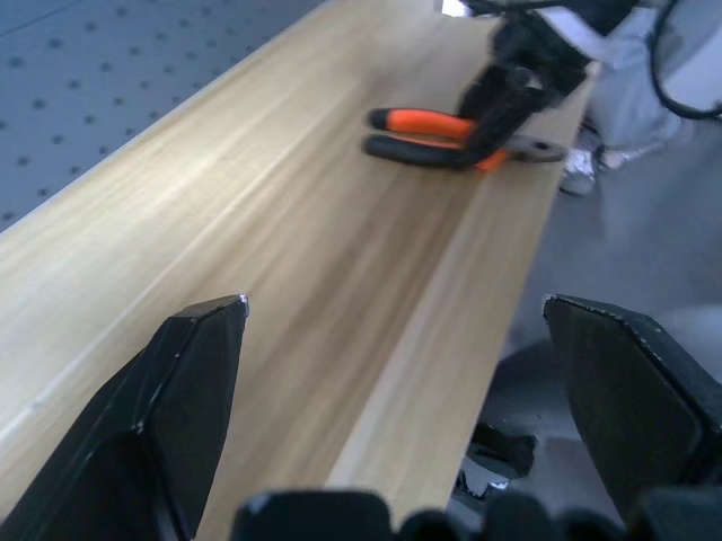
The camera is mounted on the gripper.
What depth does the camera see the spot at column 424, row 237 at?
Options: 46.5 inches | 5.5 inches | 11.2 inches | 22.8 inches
11.2 inches
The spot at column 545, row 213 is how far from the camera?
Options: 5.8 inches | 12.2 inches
12.2 inches
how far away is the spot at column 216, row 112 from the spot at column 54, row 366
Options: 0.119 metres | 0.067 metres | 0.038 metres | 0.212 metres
0.212 metres
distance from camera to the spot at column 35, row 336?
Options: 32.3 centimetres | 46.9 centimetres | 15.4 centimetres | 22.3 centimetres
22.3 centimetres
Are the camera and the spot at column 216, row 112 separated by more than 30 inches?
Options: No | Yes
No
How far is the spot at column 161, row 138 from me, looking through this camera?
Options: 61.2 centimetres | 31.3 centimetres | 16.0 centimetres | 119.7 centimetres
31.3 centimetres
